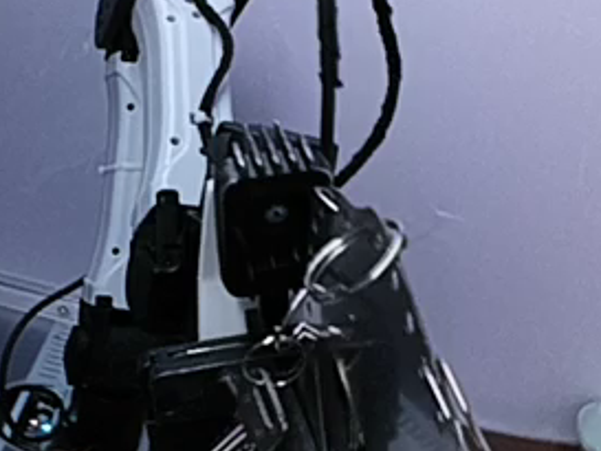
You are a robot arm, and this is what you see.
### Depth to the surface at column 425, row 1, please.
698 mm

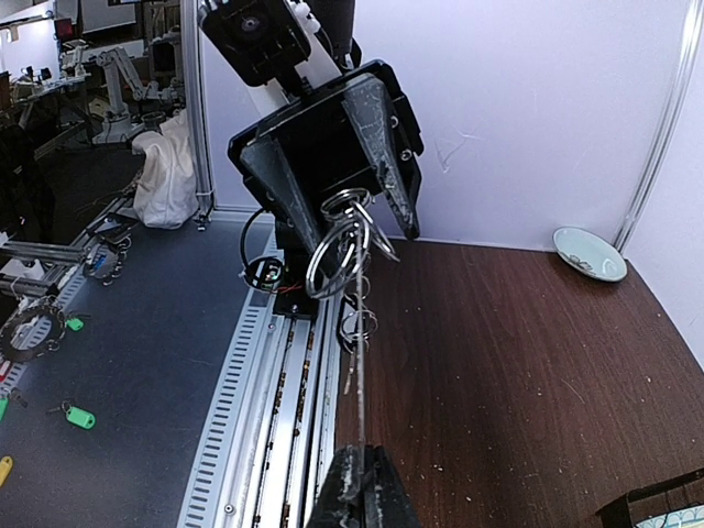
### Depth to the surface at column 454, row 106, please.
662 mm

